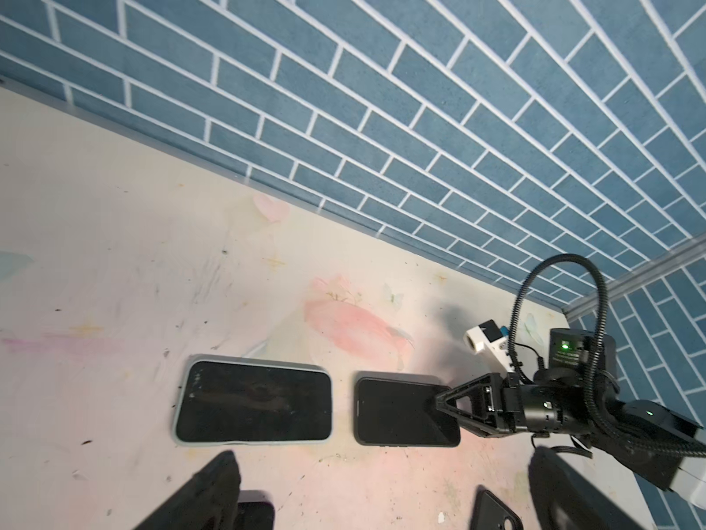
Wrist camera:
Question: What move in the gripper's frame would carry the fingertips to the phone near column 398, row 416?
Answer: 2.4 centimetres right, then 22.2 centimetres down, then 21.4 centimetres forward

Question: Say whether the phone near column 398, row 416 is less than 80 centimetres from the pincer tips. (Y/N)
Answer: Y

